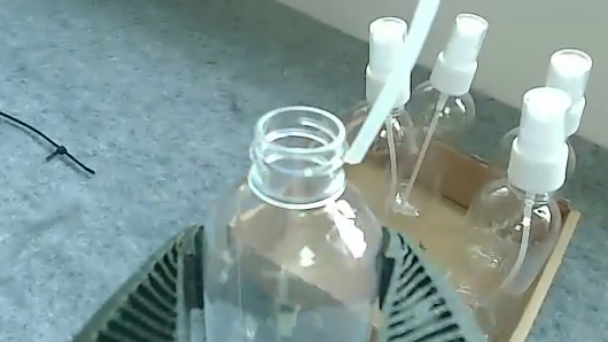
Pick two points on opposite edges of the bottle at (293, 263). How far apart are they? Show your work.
True size ≈ 3.9 cm
Opposite edges: (204, 263), (379, 263)
Size in the image = 379 - 204 = 175 px
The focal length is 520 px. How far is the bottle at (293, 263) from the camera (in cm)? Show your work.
Depth = focal length · true size / size in the image = 520 · 3.9 / 175 = 11.6 cm
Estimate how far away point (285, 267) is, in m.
0.110
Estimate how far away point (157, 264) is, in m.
0.109
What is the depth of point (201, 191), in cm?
34.7
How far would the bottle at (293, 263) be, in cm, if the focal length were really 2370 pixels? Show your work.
Depth = focal length · true size / size in the image = 2370 · 3.9 / 175 = 52.8 cm
